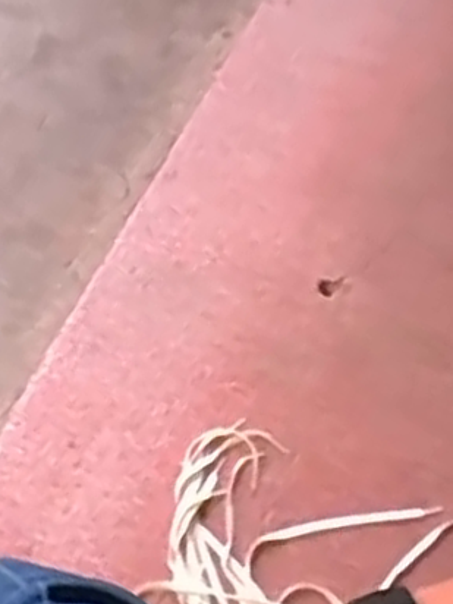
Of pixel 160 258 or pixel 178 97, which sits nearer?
pixel 160 258

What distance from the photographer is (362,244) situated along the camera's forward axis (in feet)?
3.612

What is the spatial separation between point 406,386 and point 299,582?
0.766ft

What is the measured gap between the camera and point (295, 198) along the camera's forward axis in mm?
1129

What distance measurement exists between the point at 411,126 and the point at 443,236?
0.153 m

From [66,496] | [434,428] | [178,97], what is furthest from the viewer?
[178,97]

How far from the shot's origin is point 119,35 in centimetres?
127.8

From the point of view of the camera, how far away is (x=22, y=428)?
0.943 m

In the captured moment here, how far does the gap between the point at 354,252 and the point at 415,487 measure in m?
0.257

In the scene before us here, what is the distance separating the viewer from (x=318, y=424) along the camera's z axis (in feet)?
3.262

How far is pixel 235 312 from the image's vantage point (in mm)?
1045

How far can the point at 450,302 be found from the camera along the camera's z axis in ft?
3.518

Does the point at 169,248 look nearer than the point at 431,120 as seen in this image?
Yes

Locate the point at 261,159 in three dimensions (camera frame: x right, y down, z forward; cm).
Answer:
(3.8, -15.8, 115.7)

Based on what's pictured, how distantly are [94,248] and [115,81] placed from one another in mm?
262

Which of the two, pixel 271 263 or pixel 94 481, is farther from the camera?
pixel 271 263

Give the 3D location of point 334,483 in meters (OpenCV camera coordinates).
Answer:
(0.103, 0.172, 0.971)

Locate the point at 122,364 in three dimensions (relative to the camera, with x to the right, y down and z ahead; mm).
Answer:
(-103, 61, 1000)

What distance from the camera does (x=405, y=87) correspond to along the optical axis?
122.4 cm

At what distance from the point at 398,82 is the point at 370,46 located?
0.186ft

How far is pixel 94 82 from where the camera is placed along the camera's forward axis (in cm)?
123.1

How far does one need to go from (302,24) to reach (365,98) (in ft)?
0.465

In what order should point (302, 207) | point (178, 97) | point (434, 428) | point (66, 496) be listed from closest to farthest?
point (66, 496)
point (434, 428)
point (302, 207)
point (178, 97)
